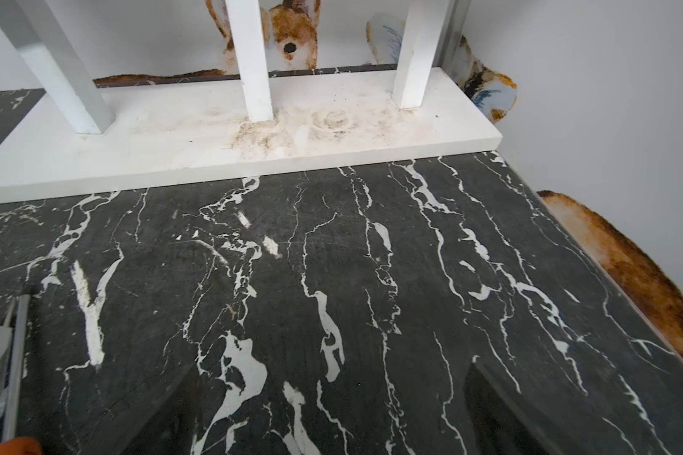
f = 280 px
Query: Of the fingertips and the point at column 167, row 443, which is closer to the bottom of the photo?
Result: the point at column 167, row 443
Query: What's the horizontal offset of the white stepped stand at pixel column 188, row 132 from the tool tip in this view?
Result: 14.3 centimetres left
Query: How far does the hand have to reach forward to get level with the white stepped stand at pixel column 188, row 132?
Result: 21.1 centimetres
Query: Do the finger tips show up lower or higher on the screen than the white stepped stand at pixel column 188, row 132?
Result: lower
